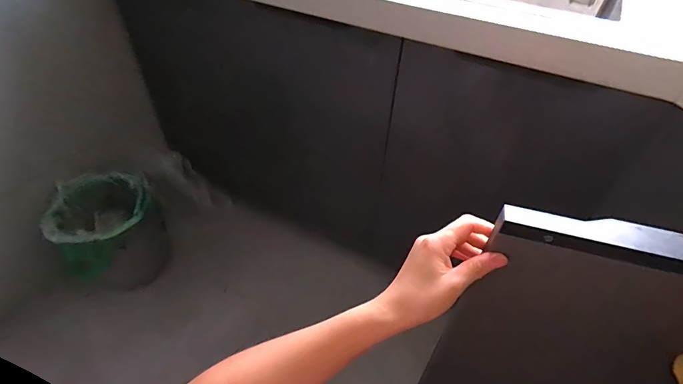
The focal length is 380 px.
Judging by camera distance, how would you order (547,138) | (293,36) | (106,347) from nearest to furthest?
(547,138) → (293,36) → (106,347)

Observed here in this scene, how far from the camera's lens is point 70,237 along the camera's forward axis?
0.908 metres

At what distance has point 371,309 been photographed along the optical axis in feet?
1.233

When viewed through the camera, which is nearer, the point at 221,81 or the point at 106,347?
the point at 221,81

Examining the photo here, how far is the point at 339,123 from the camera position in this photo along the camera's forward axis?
1341 millimetres

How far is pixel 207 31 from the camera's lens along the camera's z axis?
0.927m

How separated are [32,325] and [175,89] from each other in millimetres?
770

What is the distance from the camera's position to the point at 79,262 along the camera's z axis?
96.9 cm

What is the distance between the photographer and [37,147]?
0.811 m

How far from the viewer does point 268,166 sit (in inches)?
55.46

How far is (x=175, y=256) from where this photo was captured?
1.112 metres

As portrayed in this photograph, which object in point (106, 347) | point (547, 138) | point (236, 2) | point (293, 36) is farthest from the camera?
point (106, 347)

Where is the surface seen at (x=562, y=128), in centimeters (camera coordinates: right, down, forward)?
(56.1, -16.2, 95.3)

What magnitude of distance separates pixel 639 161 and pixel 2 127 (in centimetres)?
110.0

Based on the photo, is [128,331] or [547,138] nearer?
[547,138]

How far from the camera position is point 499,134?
3.285 feet

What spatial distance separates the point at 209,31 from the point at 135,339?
99.9 cm

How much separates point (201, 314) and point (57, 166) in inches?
25.93

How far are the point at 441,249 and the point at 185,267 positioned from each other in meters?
0.991

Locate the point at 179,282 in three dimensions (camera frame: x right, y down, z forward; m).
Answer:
(-0.503, 0.280, 1.164)

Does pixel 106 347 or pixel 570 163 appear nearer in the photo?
pixel 570 163

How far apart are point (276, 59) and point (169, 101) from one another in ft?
1.072

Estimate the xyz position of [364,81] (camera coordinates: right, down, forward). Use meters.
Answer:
(0.077, -0.372, 1.261)
